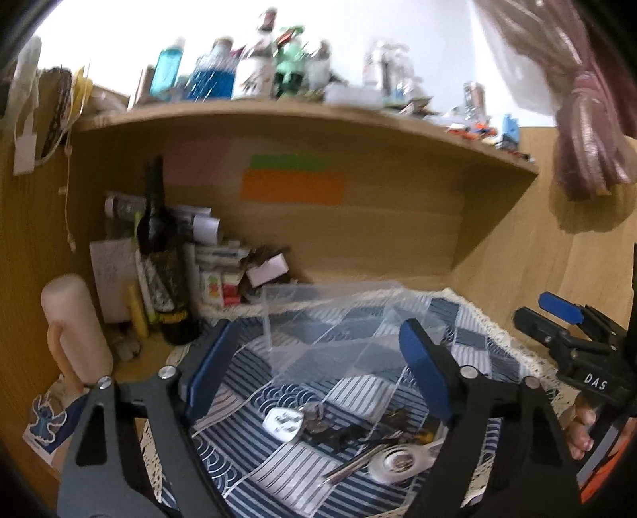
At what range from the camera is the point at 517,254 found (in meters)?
0.357

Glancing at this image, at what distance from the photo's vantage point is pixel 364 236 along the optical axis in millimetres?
513

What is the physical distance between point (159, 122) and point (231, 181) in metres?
0.213

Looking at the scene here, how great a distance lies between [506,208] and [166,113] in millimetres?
584

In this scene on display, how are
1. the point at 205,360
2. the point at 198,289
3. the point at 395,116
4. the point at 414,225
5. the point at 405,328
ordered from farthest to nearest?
the point at 414,225 → the point at 198,289 → the point at 395,116 → the point at 405,328 → the point at 205,360

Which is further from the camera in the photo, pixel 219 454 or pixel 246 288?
pixel 246 288

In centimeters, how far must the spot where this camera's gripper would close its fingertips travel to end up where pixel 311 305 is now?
31.6

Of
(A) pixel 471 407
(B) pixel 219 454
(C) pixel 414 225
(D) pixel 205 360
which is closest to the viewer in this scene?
(A) pixel 471 407

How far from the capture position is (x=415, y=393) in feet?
0.916

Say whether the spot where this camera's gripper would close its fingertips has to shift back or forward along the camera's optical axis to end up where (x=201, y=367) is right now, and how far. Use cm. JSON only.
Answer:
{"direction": "back", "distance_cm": 5.8}

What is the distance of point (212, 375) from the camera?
0.251 ft

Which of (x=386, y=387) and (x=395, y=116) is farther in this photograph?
(x=386, y=387)

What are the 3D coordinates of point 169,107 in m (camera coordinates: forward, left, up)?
(0.196, 0.165, 0.166)

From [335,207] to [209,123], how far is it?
289mm

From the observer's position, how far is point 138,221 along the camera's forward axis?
29.0 centimetres

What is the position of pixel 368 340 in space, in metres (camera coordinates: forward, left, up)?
(0.284, -0.062, -0.102)

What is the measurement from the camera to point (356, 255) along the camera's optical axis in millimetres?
525

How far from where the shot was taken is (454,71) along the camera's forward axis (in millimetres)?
408

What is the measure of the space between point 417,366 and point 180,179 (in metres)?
0.492

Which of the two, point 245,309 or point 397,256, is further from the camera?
point 397,256

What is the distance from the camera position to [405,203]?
49.8cm

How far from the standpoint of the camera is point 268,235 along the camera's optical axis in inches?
18.95

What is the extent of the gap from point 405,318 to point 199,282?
36.1cm

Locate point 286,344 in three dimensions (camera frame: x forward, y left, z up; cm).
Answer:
(36.4, 4.9, -13.6)

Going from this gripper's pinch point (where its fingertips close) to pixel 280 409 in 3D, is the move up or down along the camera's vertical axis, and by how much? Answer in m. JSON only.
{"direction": "down", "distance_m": 0.124}

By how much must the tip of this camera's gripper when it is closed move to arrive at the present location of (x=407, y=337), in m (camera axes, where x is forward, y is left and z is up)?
(-0.029, -0.041, -0.001)

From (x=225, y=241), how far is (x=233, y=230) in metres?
0.047
